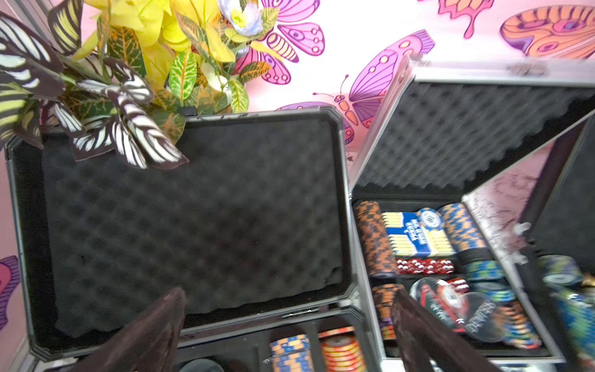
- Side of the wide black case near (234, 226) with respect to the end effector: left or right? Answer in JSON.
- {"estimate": "left"}
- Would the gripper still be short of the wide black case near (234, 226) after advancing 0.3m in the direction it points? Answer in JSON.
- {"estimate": false}
